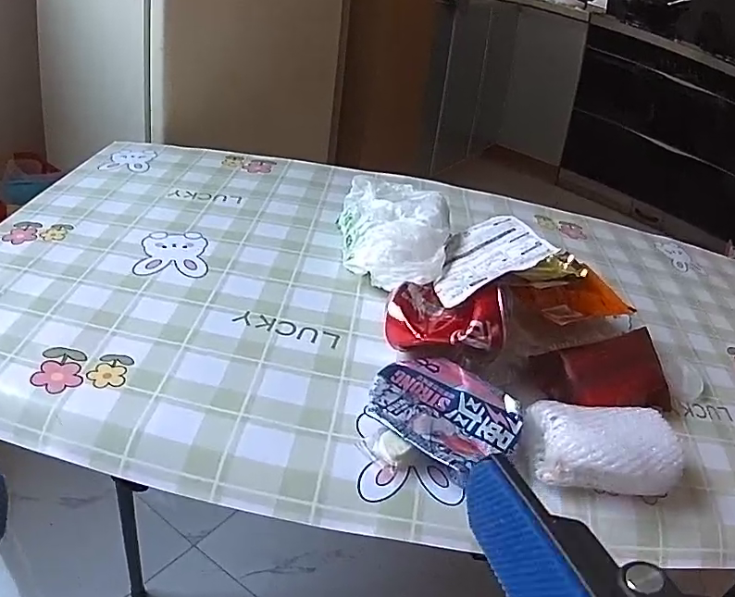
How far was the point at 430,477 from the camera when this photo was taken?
37.8 centimetres

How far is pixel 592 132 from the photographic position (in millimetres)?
2274

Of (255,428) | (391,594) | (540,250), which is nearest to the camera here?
(255,428)

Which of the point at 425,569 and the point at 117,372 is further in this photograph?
the point at 425,569

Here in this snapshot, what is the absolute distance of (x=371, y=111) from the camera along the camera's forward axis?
1.272m

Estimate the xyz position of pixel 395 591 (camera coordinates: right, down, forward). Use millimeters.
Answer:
(63, 446, 796)

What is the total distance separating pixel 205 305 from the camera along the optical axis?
1.625 feet

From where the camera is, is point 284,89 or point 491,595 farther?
point 284,89

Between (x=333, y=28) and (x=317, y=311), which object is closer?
(x=317, y=311)

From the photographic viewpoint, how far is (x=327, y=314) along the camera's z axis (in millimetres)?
515

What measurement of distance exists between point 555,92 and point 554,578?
251.8 cm

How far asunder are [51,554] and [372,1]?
1.222m

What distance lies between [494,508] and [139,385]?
1.159 feet

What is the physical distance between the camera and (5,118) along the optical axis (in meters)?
1.136

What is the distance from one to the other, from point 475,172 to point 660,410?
1.904m

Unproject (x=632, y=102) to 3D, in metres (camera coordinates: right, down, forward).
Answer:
(1.157, -0.794, 2.121)

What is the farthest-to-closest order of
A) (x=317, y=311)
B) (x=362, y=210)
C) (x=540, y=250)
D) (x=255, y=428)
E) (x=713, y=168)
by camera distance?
(x=713, y=168)
(x=362, y=210)
(x=317, y=311)
(x=540, y=250)
(x=255, y=428)

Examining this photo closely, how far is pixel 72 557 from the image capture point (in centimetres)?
71.0

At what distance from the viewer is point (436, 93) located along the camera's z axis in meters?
1.760

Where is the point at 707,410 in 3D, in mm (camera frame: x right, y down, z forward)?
(349, 107, 491)

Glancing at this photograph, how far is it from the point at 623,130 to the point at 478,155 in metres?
0.668

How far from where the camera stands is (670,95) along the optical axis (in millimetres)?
2016

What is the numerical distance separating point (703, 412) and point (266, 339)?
0.434 meters
